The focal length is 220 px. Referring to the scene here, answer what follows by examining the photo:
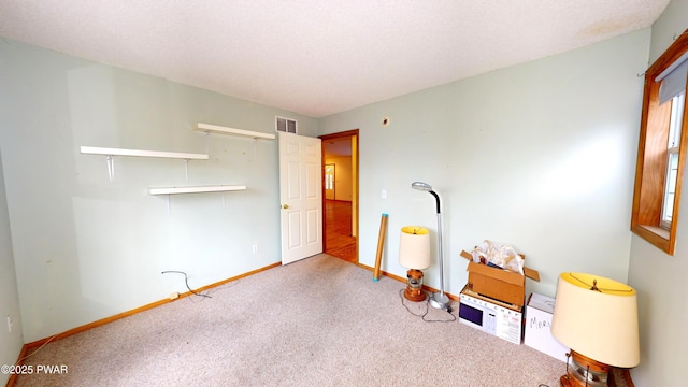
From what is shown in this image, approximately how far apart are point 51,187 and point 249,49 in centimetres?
192

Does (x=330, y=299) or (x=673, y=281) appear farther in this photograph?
(x=330, y=299)

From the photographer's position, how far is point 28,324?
1728mm

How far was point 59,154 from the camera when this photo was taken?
180 cm

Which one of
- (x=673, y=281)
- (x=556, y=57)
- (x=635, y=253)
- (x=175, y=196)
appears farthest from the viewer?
(x=175, y=196)

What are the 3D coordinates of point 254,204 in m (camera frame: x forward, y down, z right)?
(3.05, 0.15, -1.23)

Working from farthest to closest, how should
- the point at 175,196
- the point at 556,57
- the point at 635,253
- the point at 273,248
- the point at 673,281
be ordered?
the point at 273,248 → the point at 175,196 → the point at 556,57 → the point at 635,253 → the point at 673,281

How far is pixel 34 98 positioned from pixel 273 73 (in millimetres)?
1787

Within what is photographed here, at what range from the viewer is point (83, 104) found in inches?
74.2

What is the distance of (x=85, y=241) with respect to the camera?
6.34 ft

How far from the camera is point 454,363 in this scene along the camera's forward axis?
5.25 ft

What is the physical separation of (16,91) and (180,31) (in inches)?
52.2

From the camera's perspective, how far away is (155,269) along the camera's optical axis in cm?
230

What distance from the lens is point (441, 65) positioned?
79.6 inches

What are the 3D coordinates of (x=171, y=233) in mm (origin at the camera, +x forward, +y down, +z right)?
(2385, 430, -1839)

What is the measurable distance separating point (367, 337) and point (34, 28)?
3.25m

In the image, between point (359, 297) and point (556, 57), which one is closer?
point (556, 57)

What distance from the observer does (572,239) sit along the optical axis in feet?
5.91

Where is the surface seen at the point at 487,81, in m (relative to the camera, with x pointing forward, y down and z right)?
(2.14, -1.07, 1.37)

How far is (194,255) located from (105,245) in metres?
0.73

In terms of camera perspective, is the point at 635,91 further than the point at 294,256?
No

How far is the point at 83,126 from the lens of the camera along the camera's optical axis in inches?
74.4

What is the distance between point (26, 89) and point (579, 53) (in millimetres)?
4203
